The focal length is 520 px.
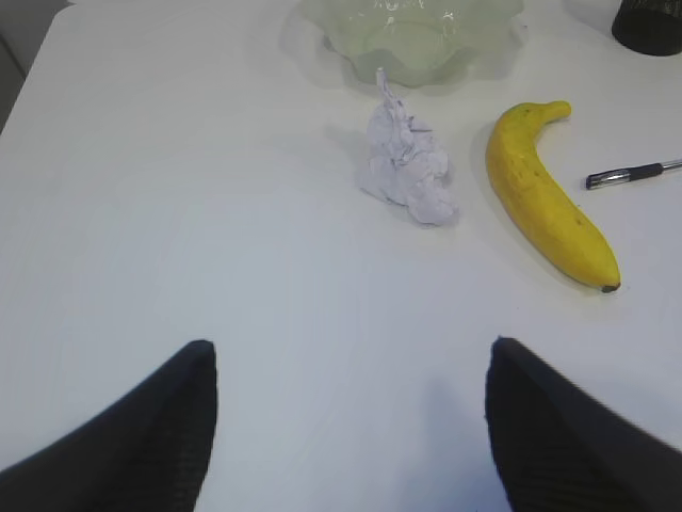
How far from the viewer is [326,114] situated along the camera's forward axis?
19.95 inches

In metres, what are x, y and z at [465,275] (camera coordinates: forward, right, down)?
(0.392, 0.092, 0.028)

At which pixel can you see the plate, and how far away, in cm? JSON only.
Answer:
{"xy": [410, 37], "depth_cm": 57.3}

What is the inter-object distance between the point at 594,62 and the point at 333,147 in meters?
0.293

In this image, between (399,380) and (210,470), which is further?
(399,380)

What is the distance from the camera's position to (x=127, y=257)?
1.341 ft

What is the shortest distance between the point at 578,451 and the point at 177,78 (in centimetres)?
54.8

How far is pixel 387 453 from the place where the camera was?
31.8 cm

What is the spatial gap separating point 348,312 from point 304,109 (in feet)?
0.750

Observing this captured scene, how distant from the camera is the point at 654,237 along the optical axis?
1.343ft

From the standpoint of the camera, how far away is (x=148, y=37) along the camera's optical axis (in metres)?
0.591

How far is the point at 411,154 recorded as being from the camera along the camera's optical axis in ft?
1.356

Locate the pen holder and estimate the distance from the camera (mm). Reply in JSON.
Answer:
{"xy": [650, 27], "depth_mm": 533}

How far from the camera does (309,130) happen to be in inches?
19.44

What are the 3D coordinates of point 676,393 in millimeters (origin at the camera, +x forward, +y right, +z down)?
(336, 213, 98)

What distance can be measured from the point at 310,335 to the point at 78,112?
0.337 m

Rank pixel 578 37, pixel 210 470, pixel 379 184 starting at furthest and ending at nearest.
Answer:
pixel 578 37, pixel 379 184, pixel 210 470

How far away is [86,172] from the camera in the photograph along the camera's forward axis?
18.35 inches

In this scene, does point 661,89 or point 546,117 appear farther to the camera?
point 661,89
